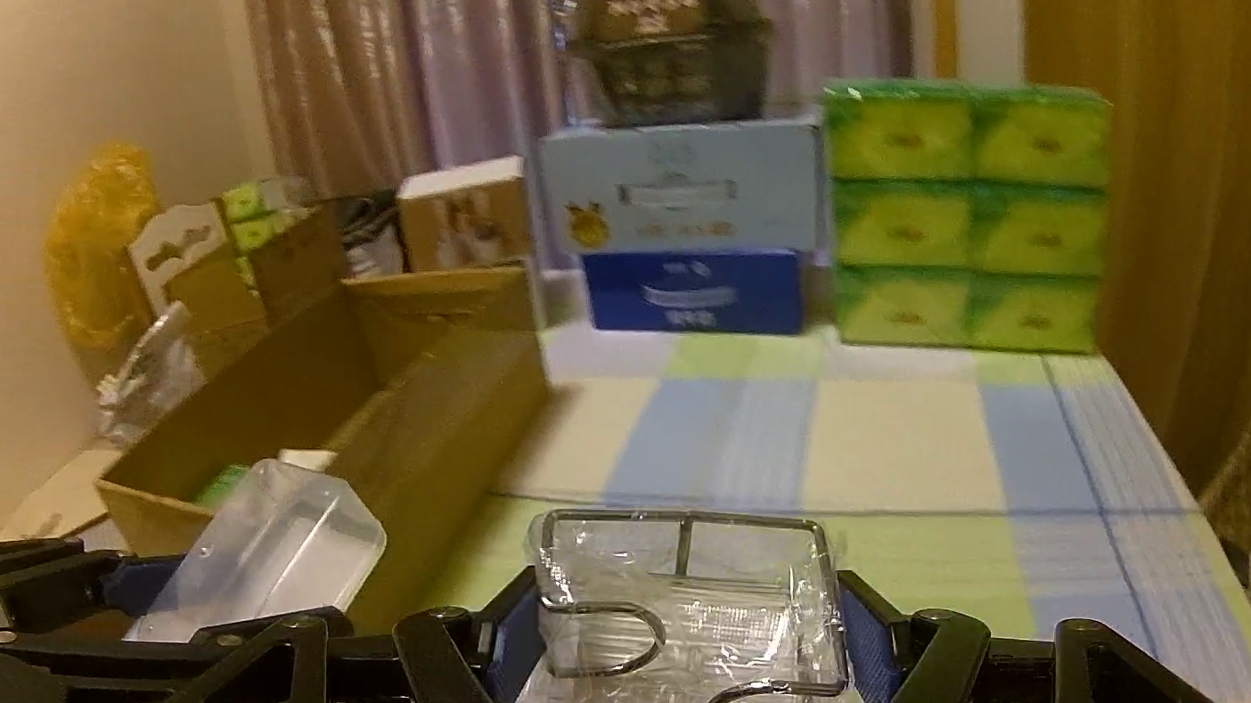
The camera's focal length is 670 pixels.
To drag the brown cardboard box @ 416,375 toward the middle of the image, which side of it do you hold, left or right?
Right
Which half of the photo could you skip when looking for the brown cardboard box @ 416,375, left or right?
Right
